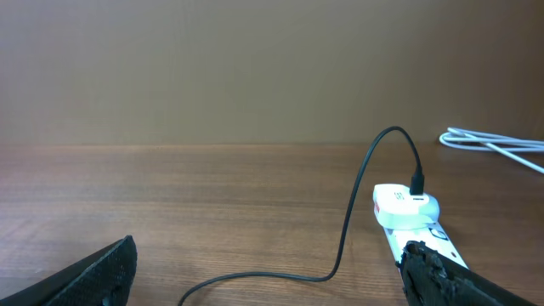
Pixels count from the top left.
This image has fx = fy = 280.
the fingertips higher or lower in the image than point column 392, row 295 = Higher
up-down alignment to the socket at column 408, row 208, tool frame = Down 0.123 meters
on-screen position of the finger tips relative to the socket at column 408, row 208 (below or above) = Below
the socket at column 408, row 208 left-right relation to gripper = Right
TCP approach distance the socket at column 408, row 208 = 0.196 meters
